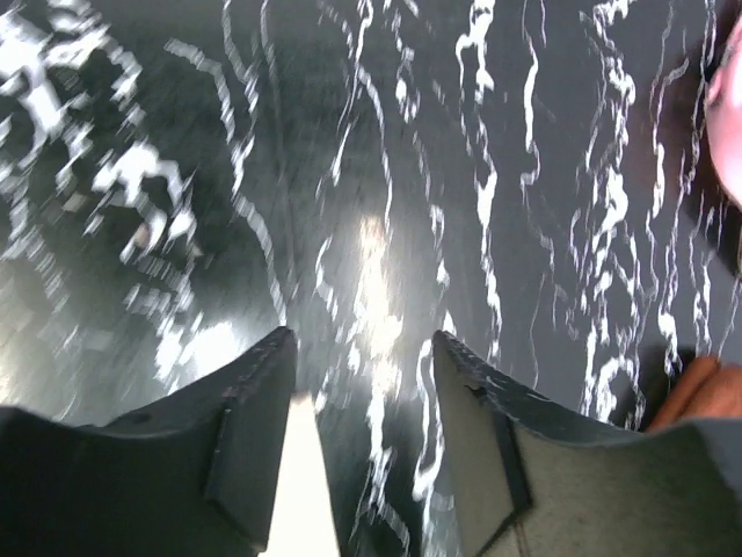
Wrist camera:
Input: Estimate how far the rust-orange cloth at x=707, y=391 sits to the left or right of the gripper tips.
[a] right: 29.7 cm
[b] left: 29.7 cm
Output: [a] right: 29.7 cm
Input: Approach-axis distance from fingertips to the rust-orange cloth, please.
[a] 24.3 cm
[b] 6.7 cm
[c] 15.8 cm
[d] 10.3 cm
Output: [d] 10.3 cm
